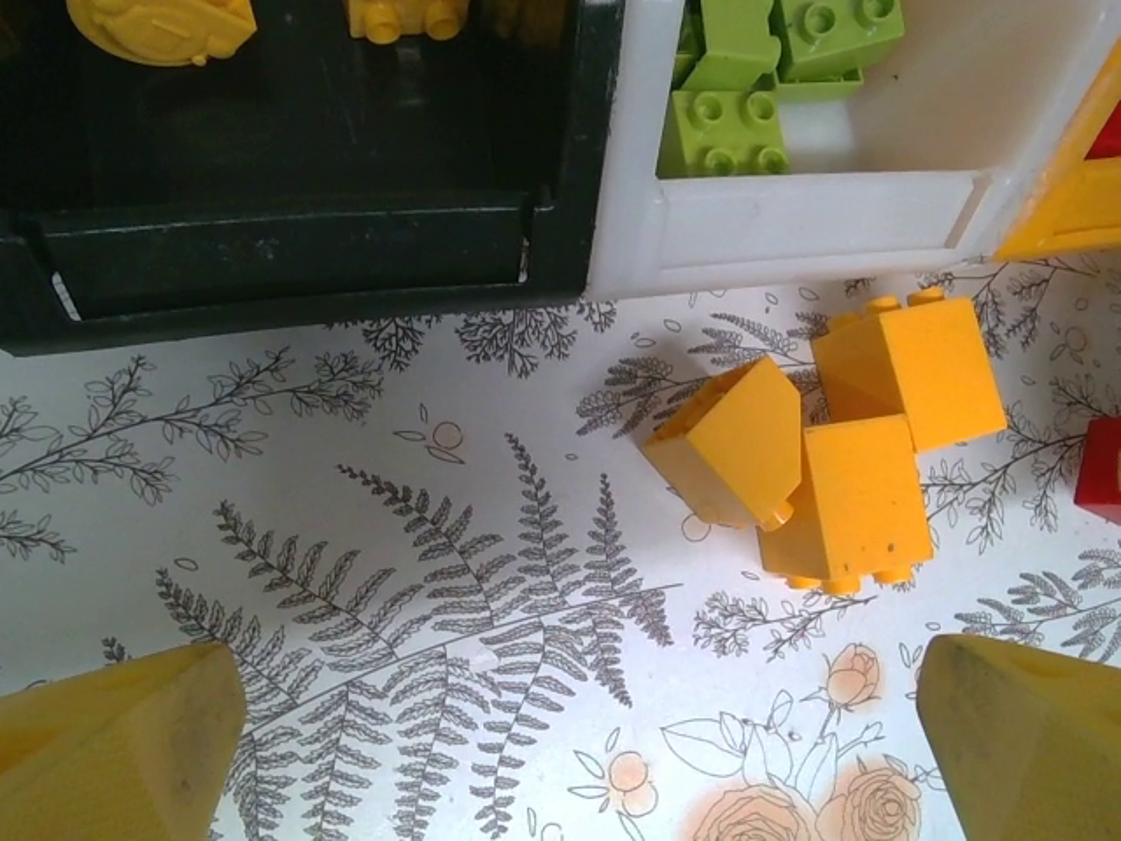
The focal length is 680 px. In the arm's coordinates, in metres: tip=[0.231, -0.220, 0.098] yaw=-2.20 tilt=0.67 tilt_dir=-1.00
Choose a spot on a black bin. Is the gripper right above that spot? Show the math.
Black bin: pixel (316, 254)
Going straight down, the gripper lands at: (485, 611)
Gap right in the picture ≈ -0.041 m
Gap up in the picture ≈ 0.075 m
Picture right, in the arm's axes = (cos(yaw), sin(yaw)) = (cos(-2.20), sin(-2.20)) = (-0.589, -0.808)
Picture up, in the arm's axes = (-sin(yaw), cos(yaw)) = (0.808, -0.589)
Move = gap right × picture right + gap up × picture up = -0.041 × (-0.589, -0.808) + 0.075 × (0.808, -0.589) = (0.085, -0.011) m
Goal = tip + move = (0.231, -0.220) + (0.085, -0.011) = (0.316, -0.231) m
Distance to move = √(0.085² + (-0.011)²) = 0.086 m
Lined up (within 0.02 m)? 0.086 ≥ 0.02, so no
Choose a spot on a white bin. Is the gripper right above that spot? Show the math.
White bin: pixel (789, 219)
Going straight down, the gripper lands at: (485, 611)
Gap right in the picture ≈ 0.065 m
Gap up in the picture ≈ 0.093 m
Picture right, in the arm's axes = (cos(yaw), sin(yaw)) = (cos(-2.20), sin(-2.20)) = (-0.589, -0.808)
Picture up, in the arm's axes = (-sin(yaw), cos(yaw)) = (0.808, -0.589)
Move = gap right × picture right + gap up × picture up = 0.065 × (-0.589, -0.808) + 0.093 × (0.808, -0.589) = (0.037, -0.107) m
Goal = tip + move = (0.231, -0.220) + (0.037, -0.107) = (0.268, -0.327) m
Distance to move = √(0.037² + (-0.107)²) = 0.113 m
Lined up (within 0.02 m)? 0.113 ≥ 0.02, so no
